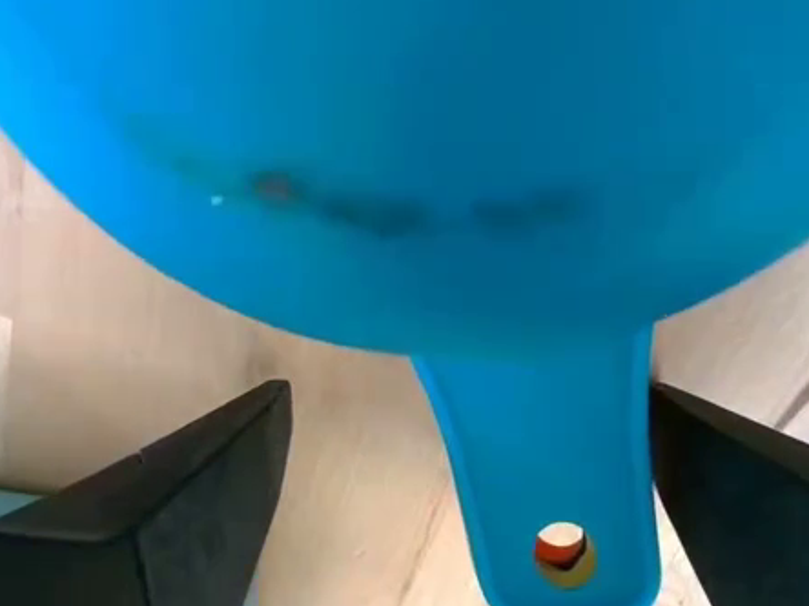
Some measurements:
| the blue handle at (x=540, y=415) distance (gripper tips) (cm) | 1.8 |
